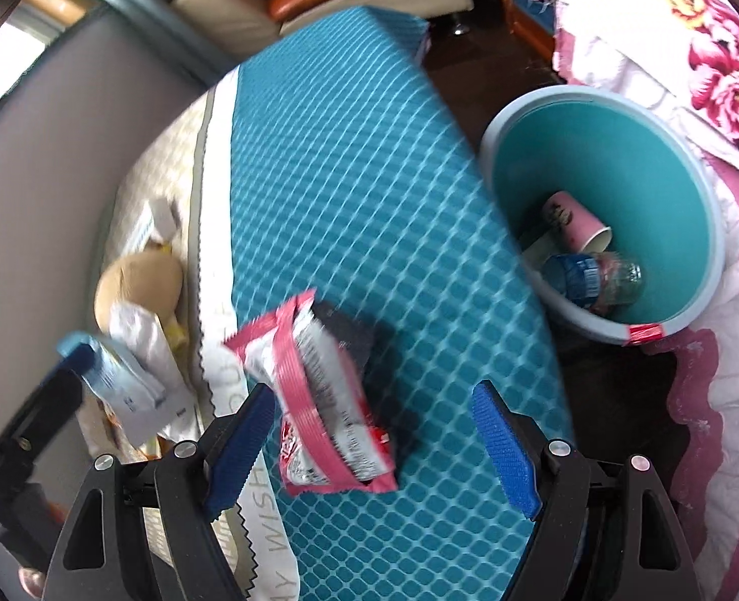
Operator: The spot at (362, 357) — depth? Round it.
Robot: About 15 cm.
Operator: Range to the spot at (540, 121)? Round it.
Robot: About 22 cm.
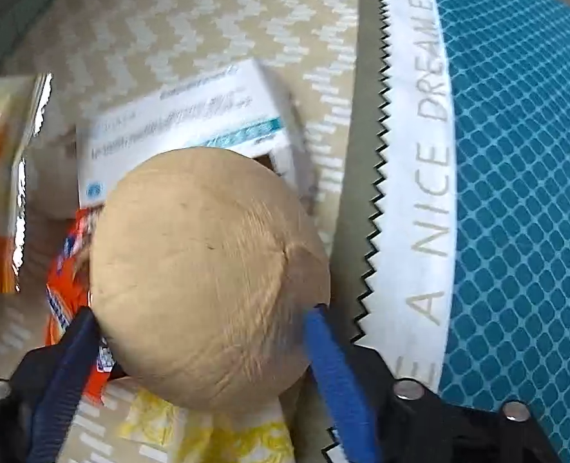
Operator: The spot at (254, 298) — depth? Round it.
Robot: About 11 cm.
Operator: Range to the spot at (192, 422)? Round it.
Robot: About 14 cm.
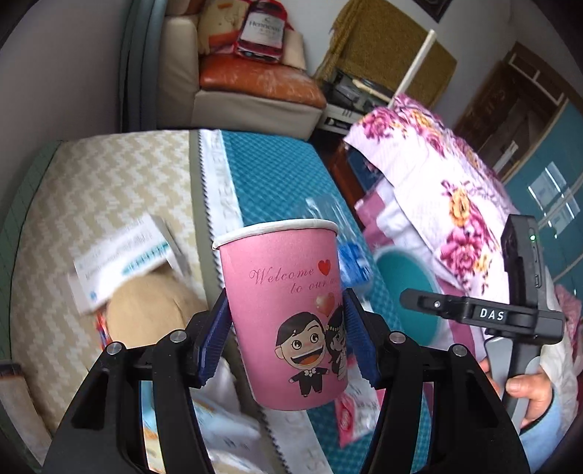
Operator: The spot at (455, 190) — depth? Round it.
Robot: About 48 cm.
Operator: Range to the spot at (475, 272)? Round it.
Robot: About 40 cm.
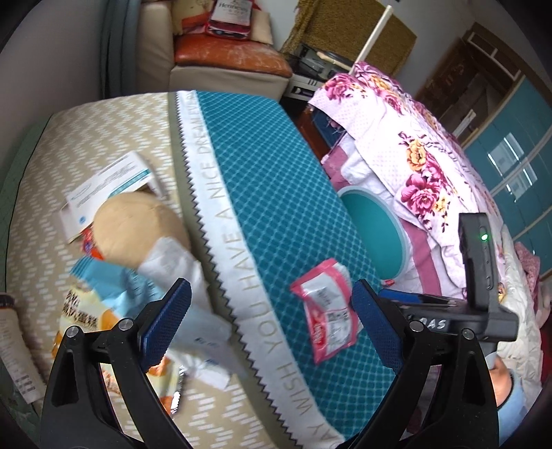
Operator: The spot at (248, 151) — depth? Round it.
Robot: About 31 cm.
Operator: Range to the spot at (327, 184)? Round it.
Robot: About 33 cm.
